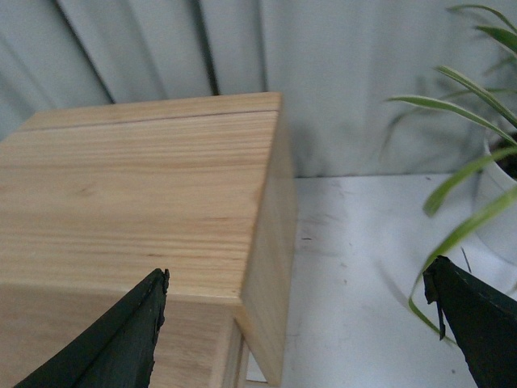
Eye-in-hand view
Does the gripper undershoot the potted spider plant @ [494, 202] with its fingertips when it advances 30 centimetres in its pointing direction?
no

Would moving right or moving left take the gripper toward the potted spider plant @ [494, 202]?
right

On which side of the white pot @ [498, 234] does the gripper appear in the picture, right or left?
left

